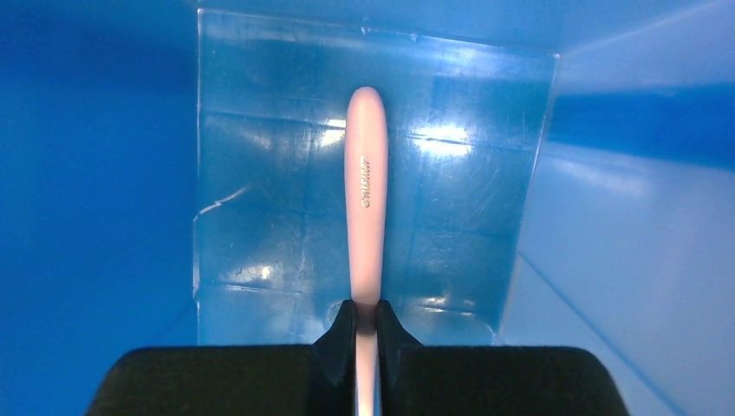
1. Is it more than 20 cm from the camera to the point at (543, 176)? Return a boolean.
false
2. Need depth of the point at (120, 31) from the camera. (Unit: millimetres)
The depth is 93 mm.
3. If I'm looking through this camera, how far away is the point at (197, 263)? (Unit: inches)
Somewhere near 5.9 in.
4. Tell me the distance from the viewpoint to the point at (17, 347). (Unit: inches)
The depth is 3.0 in.
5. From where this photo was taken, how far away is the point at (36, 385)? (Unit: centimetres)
The depth is 8.2 cm.
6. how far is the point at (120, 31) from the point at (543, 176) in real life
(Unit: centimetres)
That's roughly 13.5 cm.
